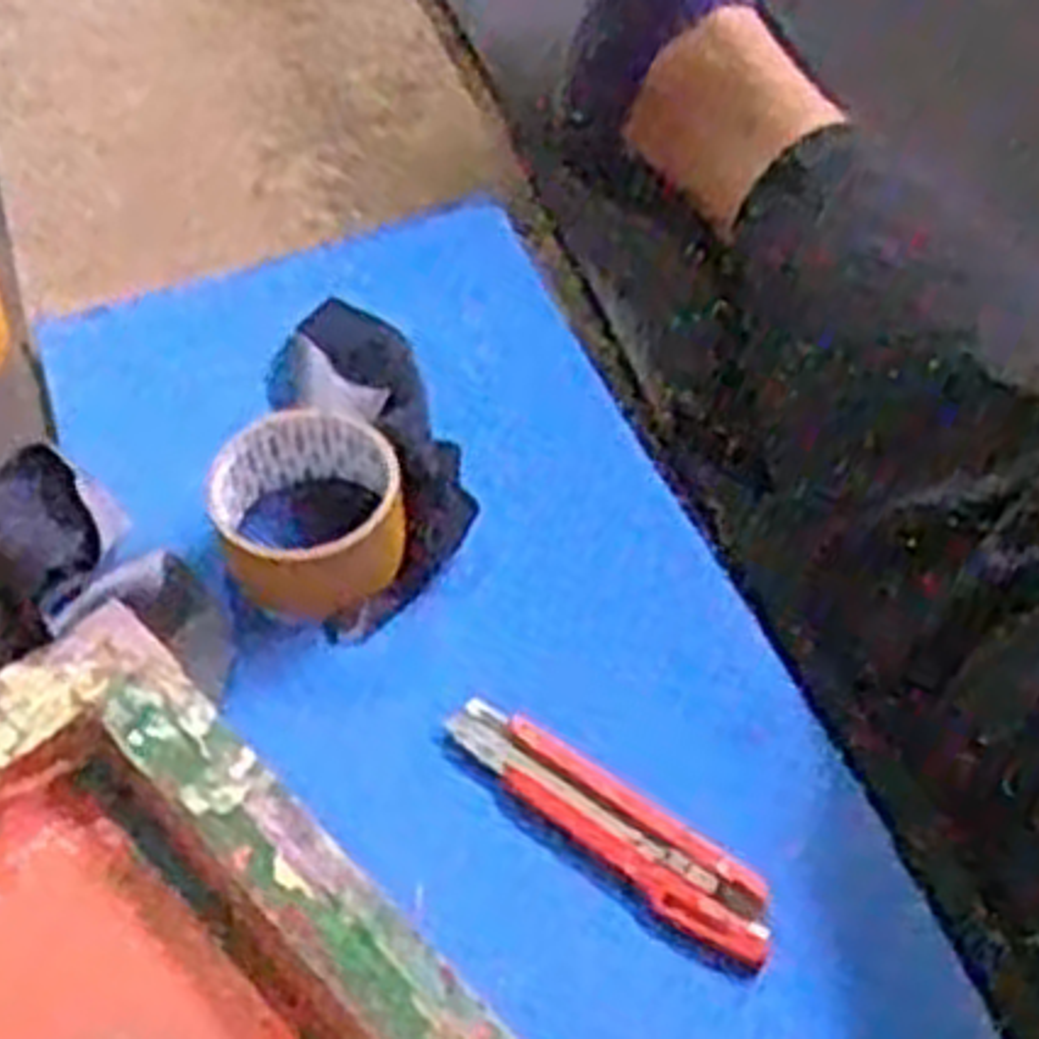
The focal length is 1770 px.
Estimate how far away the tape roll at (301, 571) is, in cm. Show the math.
Opposite edges: (307, 407), (307, 621)
Actual span across the line of sight ≈ 9.3 cm
Span in the image = 621 − 407 = 214 px
Depth = focal length × actual span / span in the image = 1770 × 9.3 / 214 = 76.9 cm
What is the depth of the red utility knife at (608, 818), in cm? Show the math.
Opposite edges: (446, 719), (771, 940)
Actual span across the line of sight ≈ 15.5 cm
Span in the image = √((771 − 446)² + (940 − 719)²) = 393 px
Depth = focal length × actual span / span in the image = 1770 × 15.5 / 393 = 69.8 cm
